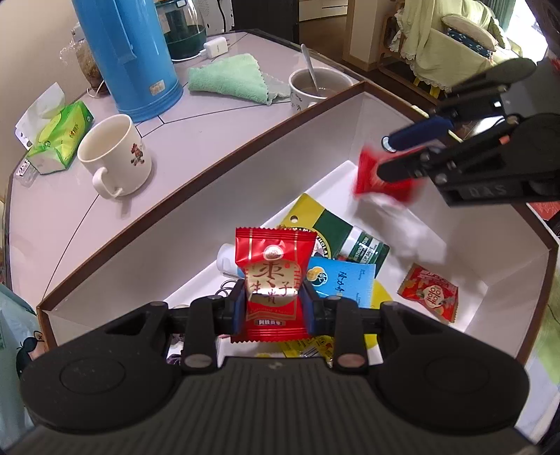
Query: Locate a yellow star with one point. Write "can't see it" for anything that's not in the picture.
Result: can't see it
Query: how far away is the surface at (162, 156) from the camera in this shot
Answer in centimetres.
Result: I'd say 34.4 centimetres.
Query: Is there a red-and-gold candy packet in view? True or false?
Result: True
